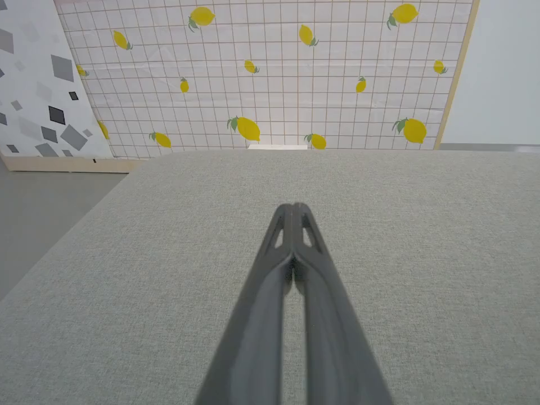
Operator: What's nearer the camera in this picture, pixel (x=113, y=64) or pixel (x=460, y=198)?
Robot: Pixel (x=460, y=198)
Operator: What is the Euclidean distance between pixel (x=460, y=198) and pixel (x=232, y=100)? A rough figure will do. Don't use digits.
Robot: Seventy-nine centimetres
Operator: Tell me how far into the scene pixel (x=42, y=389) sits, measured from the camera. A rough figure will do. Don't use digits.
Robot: Twenty-one centimetres
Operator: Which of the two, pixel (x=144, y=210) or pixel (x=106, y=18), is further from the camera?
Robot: Pixel (x=106, y=18)
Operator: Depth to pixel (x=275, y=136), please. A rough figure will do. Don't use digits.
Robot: One hundred centimetres
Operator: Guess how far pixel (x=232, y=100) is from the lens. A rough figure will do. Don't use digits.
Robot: Ninety-four centimetres
